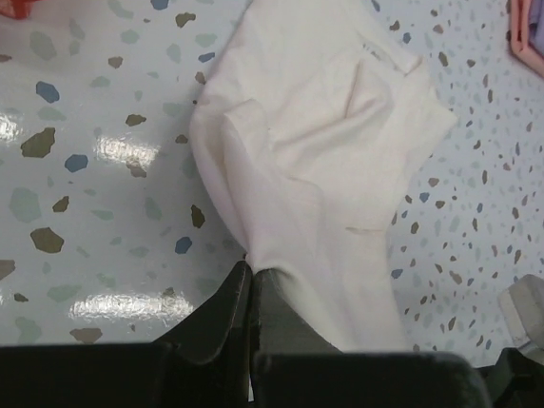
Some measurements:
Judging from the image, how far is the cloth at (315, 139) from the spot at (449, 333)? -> 32.8 cm.
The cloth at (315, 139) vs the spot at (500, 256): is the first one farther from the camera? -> No.
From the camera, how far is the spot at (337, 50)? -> 37.9 cm.
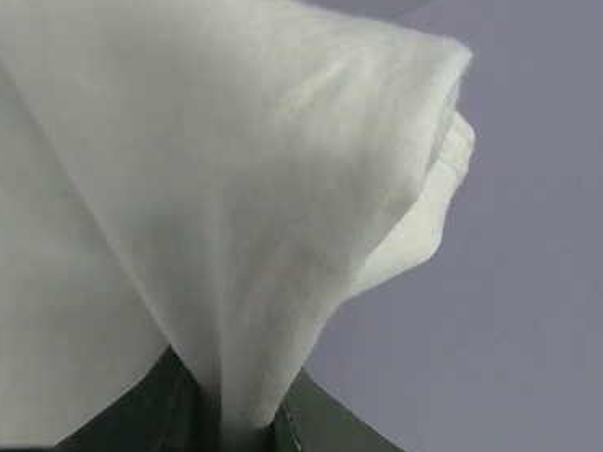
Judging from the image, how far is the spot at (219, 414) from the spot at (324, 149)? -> 5.9 cm.
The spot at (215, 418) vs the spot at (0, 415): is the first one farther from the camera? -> No.
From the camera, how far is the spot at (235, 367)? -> 11.8 cm.
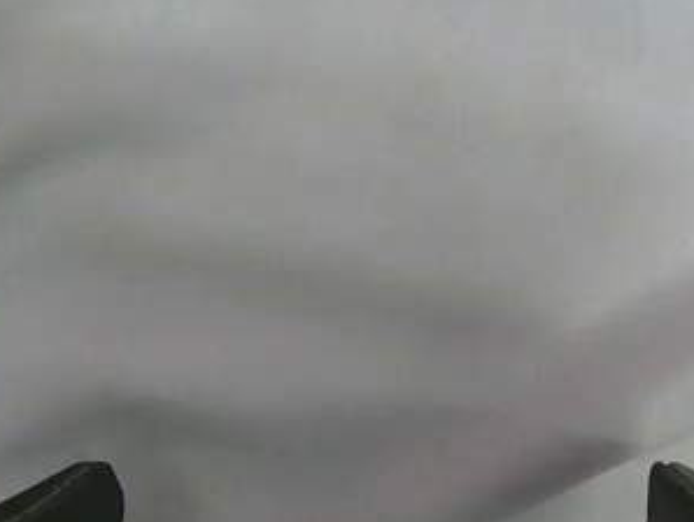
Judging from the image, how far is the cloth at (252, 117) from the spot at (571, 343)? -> 7.0 cm.
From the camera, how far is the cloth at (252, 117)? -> 15.4 cm.
